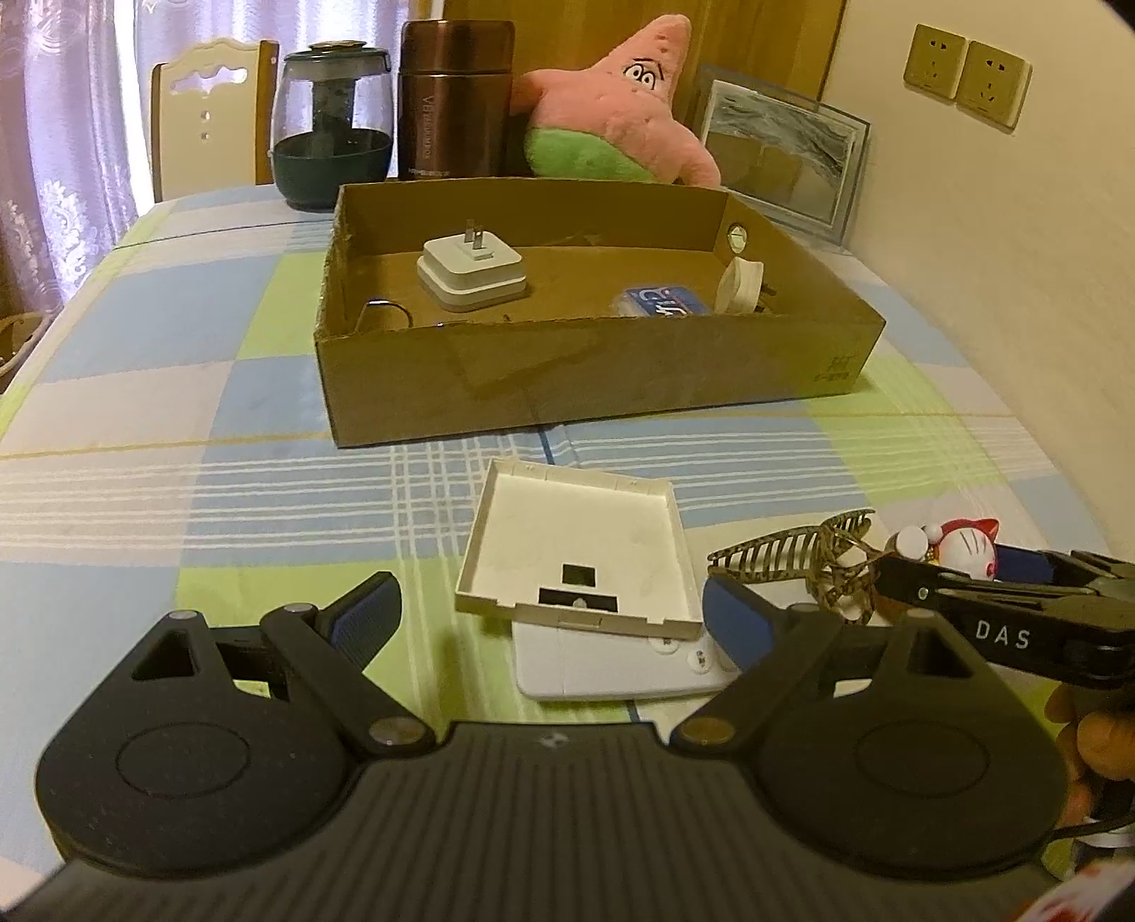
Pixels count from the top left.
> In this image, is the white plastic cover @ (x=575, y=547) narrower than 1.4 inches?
No
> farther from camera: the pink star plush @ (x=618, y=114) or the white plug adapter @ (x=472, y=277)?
That's the pink star plush.
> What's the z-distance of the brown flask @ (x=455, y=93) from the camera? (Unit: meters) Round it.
It's roughly 0.39 meters from the lens.
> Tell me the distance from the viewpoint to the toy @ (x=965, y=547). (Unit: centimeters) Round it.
It's about 19 centimeters away.
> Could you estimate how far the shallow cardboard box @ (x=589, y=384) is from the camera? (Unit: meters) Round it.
Close to 0.26 meters.
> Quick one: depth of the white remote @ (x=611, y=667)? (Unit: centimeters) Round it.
It's roughly 17 centimeters from the lens.
